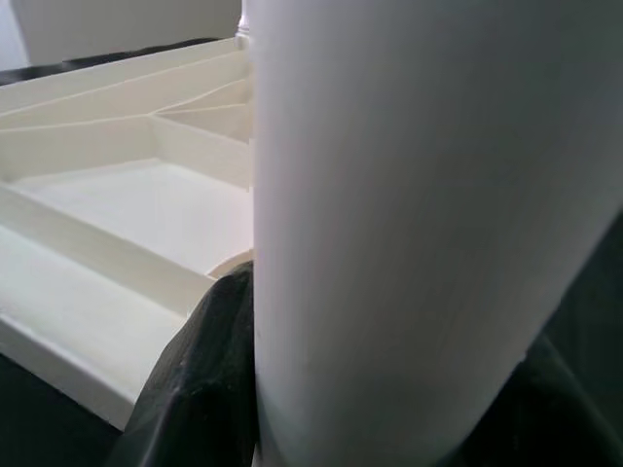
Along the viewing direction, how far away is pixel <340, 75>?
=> 47 millimetres
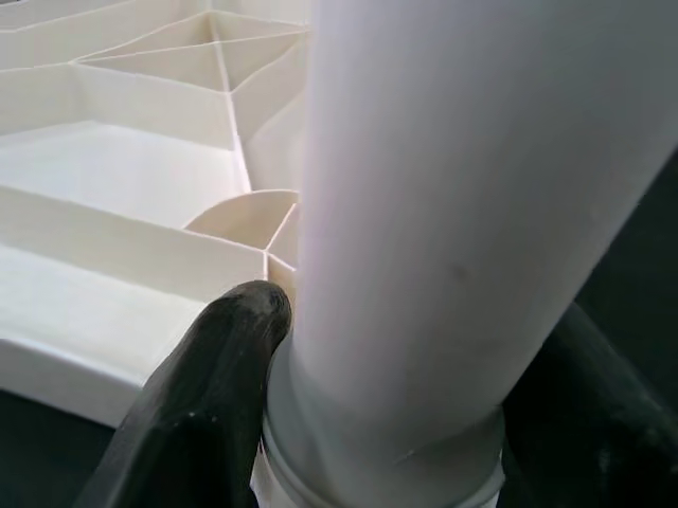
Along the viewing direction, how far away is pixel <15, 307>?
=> 154 millimetres
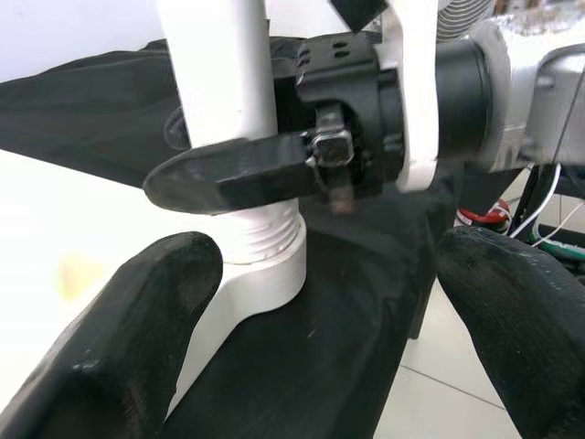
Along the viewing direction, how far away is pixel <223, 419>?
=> 165 millimetres
